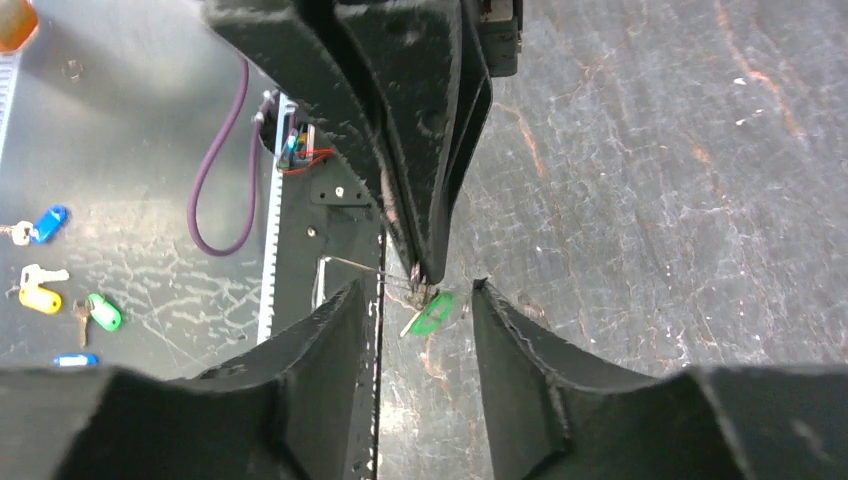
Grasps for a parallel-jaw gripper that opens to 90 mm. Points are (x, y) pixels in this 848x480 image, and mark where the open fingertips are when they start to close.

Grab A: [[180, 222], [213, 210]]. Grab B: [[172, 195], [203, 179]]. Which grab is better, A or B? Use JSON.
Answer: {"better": "A", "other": "finger_hits_object"}

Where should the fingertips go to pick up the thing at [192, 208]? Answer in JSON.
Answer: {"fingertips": [[181, 216], [210, 214]]}

